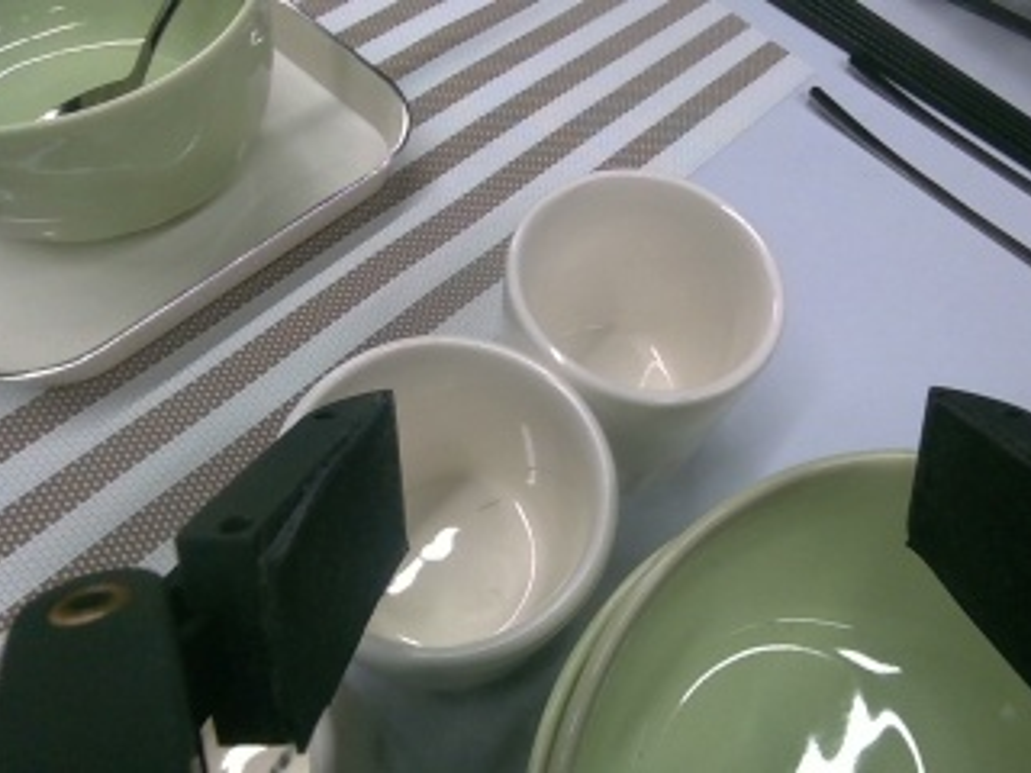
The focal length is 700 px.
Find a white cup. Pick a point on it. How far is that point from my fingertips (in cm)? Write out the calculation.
Where the fingertips would meet: at (650, 432), depth ≈ 11.4 cm
White cup: at (642, 297), depth ≈ 20.3 cm
Ahead = object depth − fingertip depth = 20.3 − 11.4 = 8.9 cm
Right of the fingertips ≈ 0.5 cm
Down from the fingertips ≈ -3.3 cm
Total distance = √(ahead² + right² + down²) = √(8.9² + 0.5² + (-3.3)²) = 9.5 cm
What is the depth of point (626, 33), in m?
0.30
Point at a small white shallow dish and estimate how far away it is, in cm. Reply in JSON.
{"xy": [33, 314], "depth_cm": 19.4}
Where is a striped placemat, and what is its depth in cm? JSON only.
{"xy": [558, 88], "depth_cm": 27.5}
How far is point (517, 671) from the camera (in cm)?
17.5
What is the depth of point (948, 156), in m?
0.30
